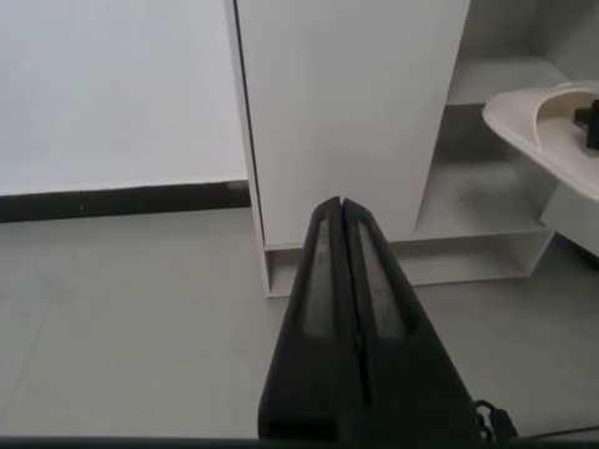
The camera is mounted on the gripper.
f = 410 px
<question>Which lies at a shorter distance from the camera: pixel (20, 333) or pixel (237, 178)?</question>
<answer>pixel (20, 333)</answer>
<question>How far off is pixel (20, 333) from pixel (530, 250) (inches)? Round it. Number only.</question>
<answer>35</answer>
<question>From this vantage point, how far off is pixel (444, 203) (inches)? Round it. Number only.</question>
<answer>26</answer>
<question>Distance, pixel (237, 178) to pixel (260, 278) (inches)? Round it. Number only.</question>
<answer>8</answer>
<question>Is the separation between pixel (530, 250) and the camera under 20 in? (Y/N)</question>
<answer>N</answer>
